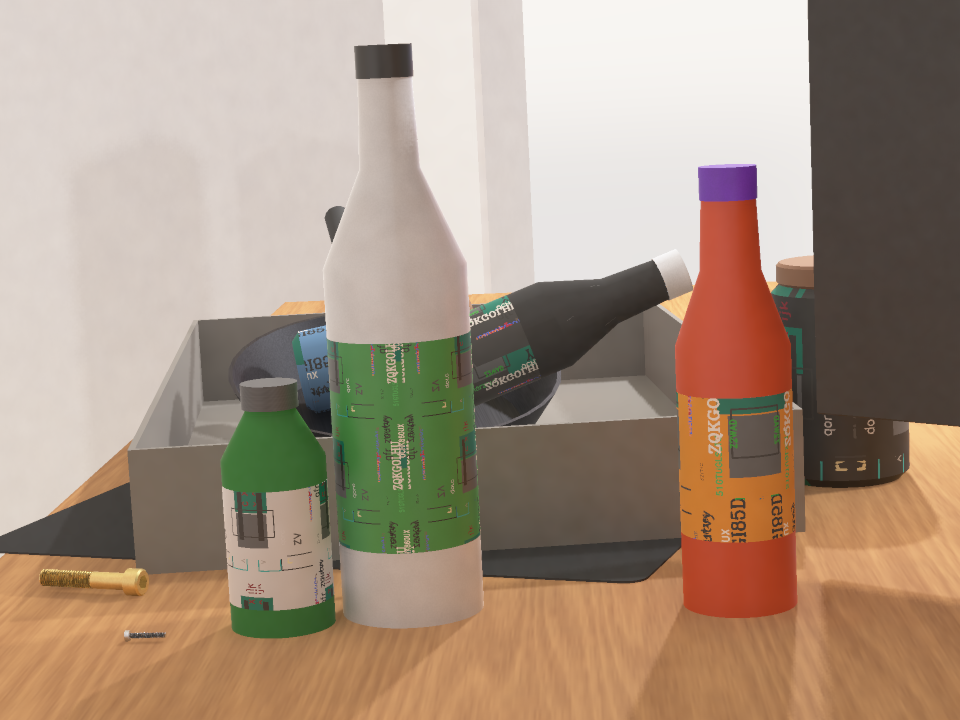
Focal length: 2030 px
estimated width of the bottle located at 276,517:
0.054 m
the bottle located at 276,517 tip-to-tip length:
0.135 m
